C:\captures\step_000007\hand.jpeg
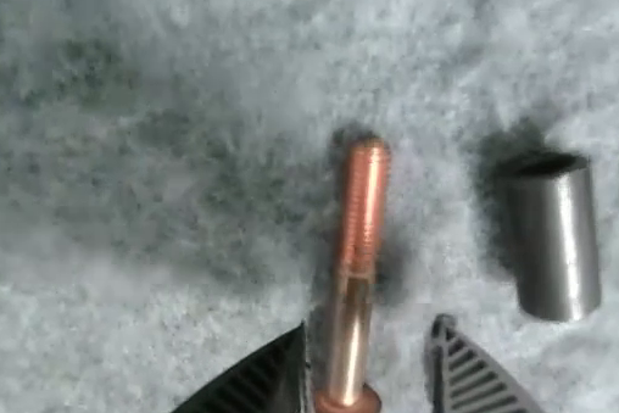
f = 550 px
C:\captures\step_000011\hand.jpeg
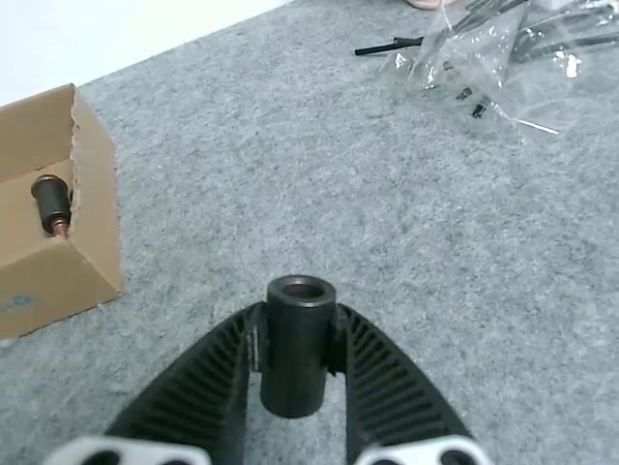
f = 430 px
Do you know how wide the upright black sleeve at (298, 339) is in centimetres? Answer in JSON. {"result_cm": 2.2}
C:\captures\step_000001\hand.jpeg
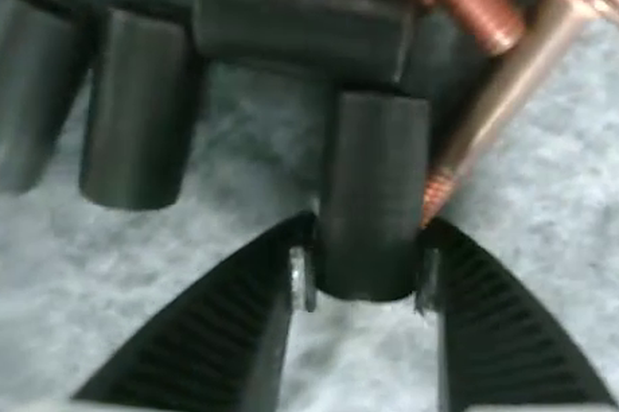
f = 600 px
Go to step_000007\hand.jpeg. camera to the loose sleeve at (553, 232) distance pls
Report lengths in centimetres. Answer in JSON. {"result_cm": 11.2}
